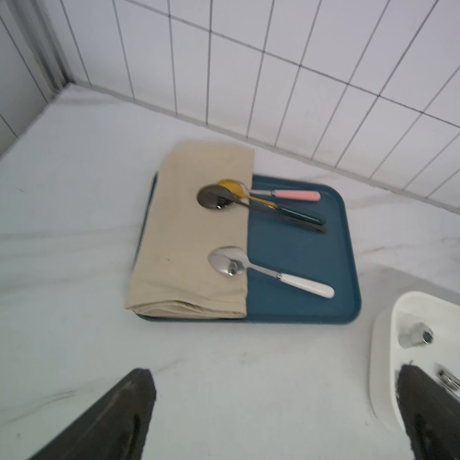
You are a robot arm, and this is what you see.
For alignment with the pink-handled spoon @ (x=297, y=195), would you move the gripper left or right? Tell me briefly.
Hmm, right.

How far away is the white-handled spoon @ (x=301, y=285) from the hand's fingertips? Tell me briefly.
The white-handled spoon @ (x=301, y=285) is 266 millimeters away.

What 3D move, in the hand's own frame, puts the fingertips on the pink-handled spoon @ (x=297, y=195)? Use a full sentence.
Go 55 millimeters to the right, 58 millimeters down and 346 millimeters forward.

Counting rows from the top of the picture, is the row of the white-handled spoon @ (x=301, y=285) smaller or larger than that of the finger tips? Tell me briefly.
The row number is smaller for the white-handled spoon @ (x=301, y=285).

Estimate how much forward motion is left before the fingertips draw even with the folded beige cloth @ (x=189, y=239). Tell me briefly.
Around 242 millimeters to go.

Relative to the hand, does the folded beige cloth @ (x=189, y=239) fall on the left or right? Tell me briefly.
My answer: left.

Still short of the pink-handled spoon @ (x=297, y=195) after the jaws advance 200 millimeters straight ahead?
yes

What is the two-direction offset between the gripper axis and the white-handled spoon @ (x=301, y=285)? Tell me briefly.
You'd move 51 millimeters to the right and 136 millimeters down.

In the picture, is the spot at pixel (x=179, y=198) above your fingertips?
Yes.

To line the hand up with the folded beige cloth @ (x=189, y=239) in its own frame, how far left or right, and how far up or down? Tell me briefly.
You'd move 100 millimeters to the left and 79 millimeters down.

